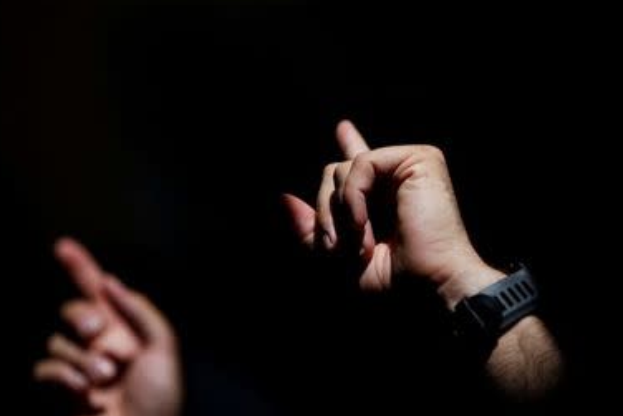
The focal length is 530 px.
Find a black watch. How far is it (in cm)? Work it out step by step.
Pixel: (494, 312)
Opposite edges: (461, 340), (532, 277)
Span in the image = √((532 - 461)² + (340 - 277)²) = 95 px
Real span ≈ 6.8 cm
Distance from the camera = focal length · real span / span in the image = 530 · 6.8 / 95 = 37.9 cm
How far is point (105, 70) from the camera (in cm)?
46.5
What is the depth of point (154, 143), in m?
0.50
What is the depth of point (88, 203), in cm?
51.1
